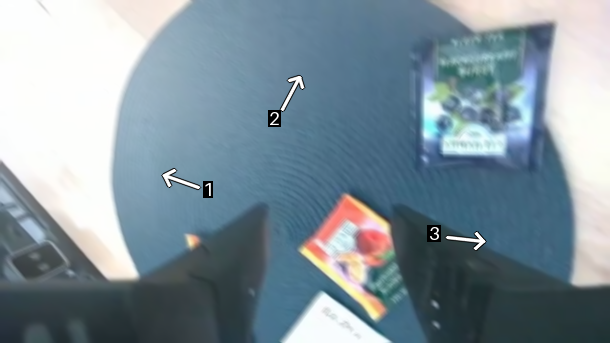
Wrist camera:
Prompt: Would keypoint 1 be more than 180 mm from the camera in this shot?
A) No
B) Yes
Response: B

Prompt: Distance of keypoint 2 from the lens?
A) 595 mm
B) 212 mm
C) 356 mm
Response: B

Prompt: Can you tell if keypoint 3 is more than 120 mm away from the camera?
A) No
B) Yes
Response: B

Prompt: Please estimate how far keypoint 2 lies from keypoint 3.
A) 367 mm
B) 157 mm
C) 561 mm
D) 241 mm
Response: B

